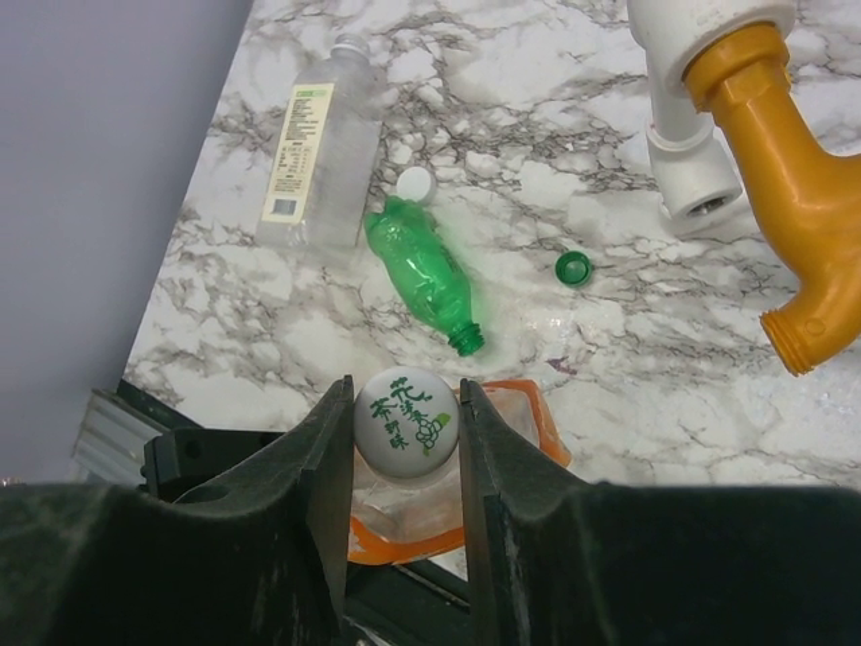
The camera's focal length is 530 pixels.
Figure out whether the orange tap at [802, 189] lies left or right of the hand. right
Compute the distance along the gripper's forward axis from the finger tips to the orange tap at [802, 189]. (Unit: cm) 4
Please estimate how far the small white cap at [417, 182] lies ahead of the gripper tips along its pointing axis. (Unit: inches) 14
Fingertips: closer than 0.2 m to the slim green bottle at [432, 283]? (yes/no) No.
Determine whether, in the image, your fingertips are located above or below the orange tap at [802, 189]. Below.
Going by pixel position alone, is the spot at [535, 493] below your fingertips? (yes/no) Yes.
